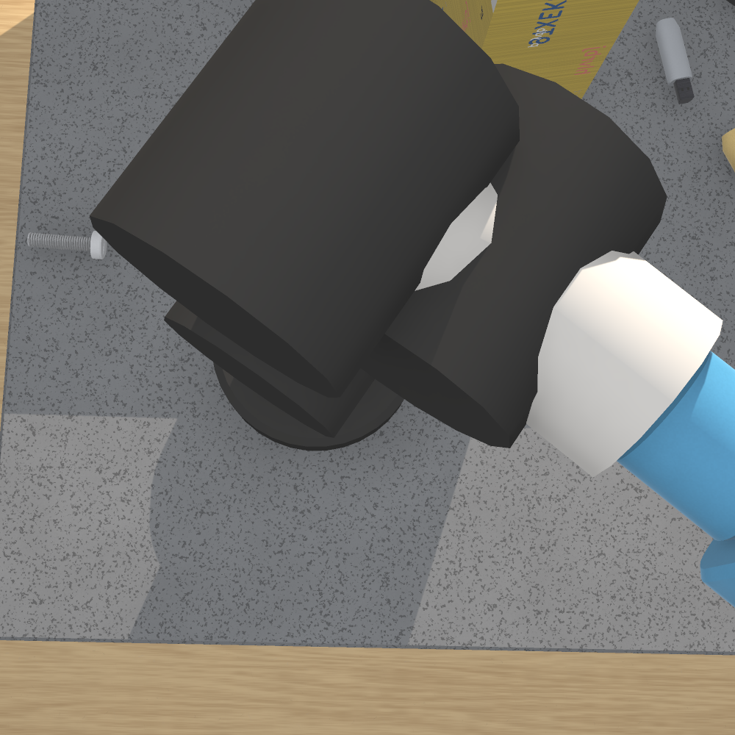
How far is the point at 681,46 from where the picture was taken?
584mm

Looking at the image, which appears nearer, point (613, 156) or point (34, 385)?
point (613, 156)

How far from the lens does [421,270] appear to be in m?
0.28

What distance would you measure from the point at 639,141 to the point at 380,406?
8.65 inches

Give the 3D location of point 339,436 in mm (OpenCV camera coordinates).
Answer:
(-14, 35, 519)

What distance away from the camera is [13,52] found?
141.7 cm

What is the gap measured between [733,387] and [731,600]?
66mm

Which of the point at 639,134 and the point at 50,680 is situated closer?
the point at 639,134

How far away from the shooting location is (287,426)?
518 mm

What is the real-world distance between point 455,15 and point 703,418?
11.78 inches

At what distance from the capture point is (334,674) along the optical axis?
4.275ft

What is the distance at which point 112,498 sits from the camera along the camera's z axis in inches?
21.42

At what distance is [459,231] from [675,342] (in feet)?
0.23

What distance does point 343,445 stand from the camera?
20.98 inches

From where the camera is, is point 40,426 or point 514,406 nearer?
point 514,406

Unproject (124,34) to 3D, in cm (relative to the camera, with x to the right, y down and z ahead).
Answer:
(-13.8, -18.9, 58.5)

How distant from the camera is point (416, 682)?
4.282 feet
